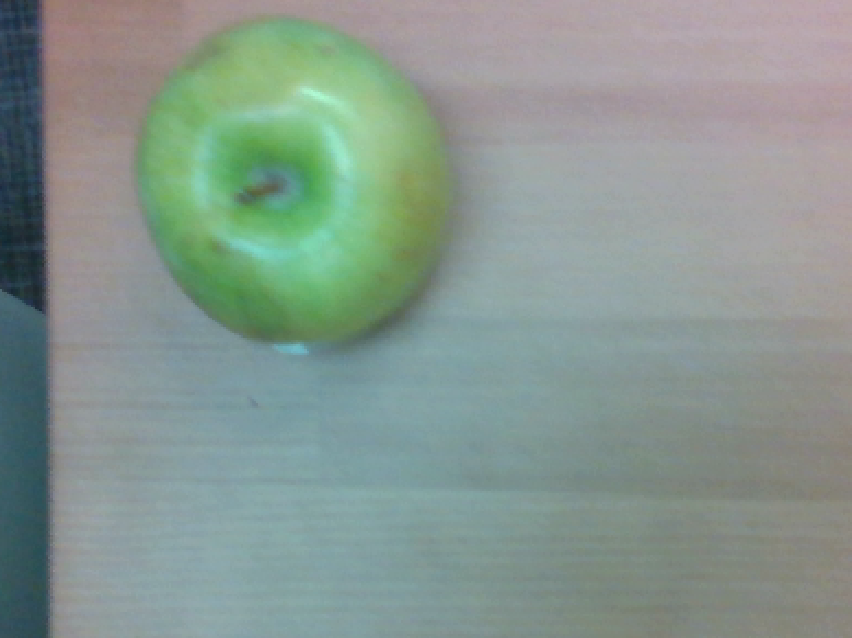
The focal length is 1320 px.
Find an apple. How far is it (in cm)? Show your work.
Pixel: (292, 178)
Edge pixels: (171, 77), (415, 290)
Apparent span = sqrt((415 - 171)**2 + (290 - 77)**2) = 324 px
Real span ~ 7.4 cm
Distance from the camera = focal length * real span / apparent span = 1320 * 7.4 / 324 = 30.1 cm
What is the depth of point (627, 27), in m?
0.343
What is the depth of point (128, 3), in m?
0.353
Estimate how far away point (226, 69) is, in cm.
30.1
